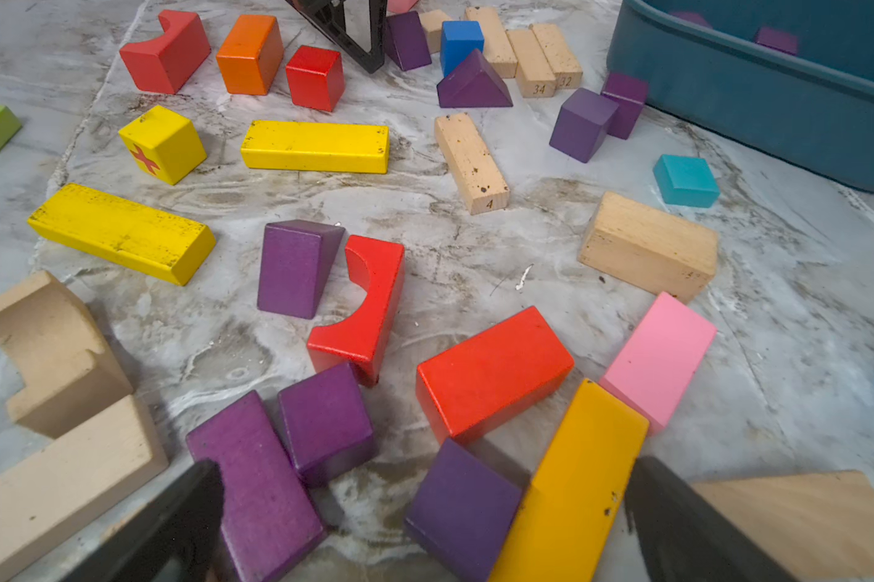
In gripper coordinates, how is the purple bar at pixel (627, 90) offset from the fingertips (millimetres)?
Right: 136 mm; up: 47 mm; forward: 241 mm.
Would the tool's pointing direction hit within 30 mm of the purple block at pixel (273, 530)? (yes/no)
No.
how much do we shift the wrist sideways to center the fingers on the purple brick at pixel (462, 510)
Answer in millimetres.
Right: 10 mm.
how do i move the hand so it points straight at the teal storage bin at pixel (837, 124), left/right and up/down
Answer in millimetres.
Right: 254 mm; up: 34 mm.
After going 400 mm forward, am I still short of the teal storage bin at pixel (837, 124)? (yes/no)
No.
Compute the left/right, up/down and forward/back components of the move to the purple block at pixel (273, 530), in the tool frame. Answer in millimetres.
Left: 53 mm; down: 57 mm; forward: 23 mm.
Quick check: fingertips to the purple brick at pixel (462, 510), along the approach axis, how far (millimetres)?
Approximately 22 mm.
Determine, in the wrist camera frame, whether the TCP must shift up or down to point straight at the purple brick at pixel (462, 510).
Down.
